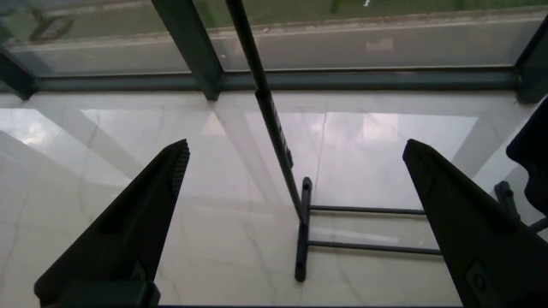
Pixel 22,189 and pixel 494,131 differ in depth, and the closer of them is pixel 494,131.
The depth at pixel 193,147 is 4 ft.
Pixel 408,133 sits 4 ft from the camera.
Going straight from pixel 408,133 to pixel 22,189 covers 6 ft.
